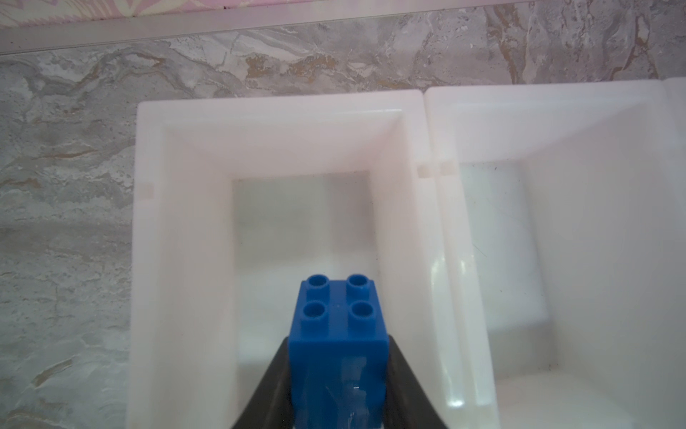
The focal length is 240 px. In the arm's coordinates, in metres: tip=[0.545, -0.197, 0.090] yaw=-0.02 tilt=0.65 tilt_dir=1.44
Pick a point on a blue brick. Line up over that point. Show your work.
Blue brick: at (338, 326)
Spot straight below the gripper: (338, 349)
Error right in the image ≈ -0.001 m
Error up in the image ≈ 0.013 m
Image right, in the arm's axes = (cos(yaw), sin(yaw)) = (cos(-0.02), sin(-0.02)) = (1.000, -0.020)
Image up, in the arm's axes = (-sin(yaw), cos(yaw)) = (0.020, 1.000)
Move = error right × image right + error up × image up = -0.001 × (1.000, -0.020) + 0.013 × (0.020, 1.000) = (-0.001, 0.013) m
Goal = tip + move = (0.545, -0.197) + (-0.001, 0.013) = (0.544, -0.184) m
Distance to move = √((-0.001)² + 0.013²) = 0.013 m
Lined up before the move (within 0.02 m)? 0.013 < 0.02, so yes
